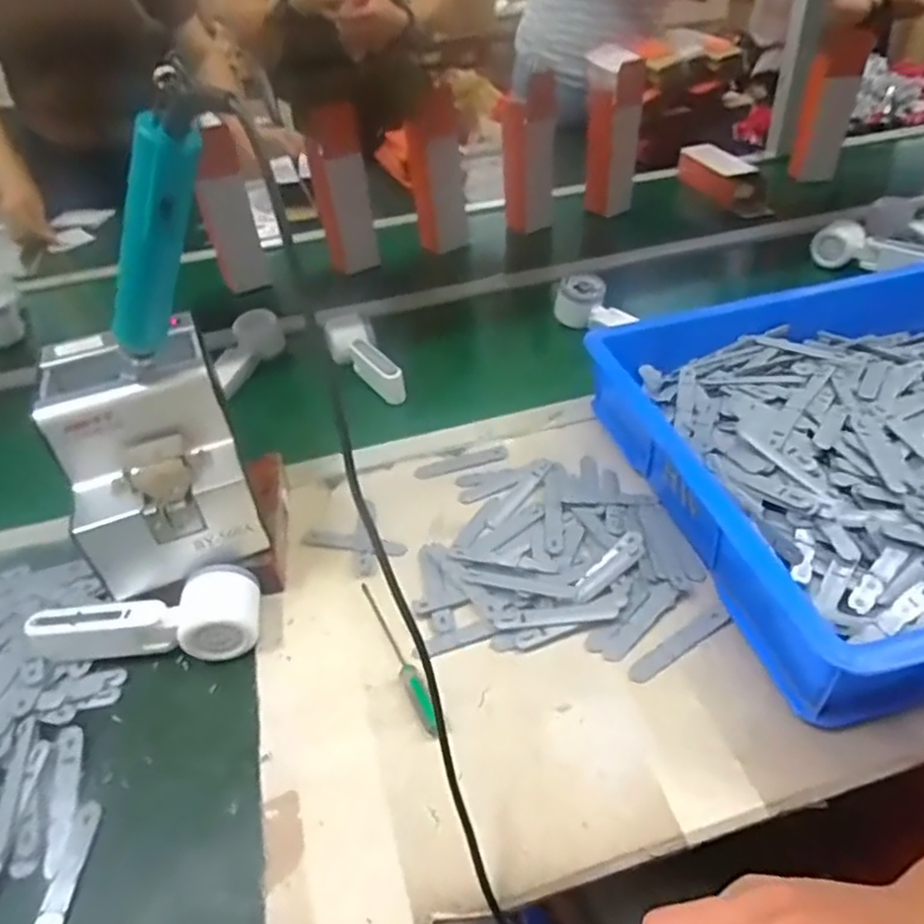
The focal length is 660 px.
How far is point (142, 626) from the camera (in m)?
0.494
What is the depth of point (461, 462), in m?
0.672
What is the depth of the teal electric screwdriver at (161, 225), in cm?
38.6
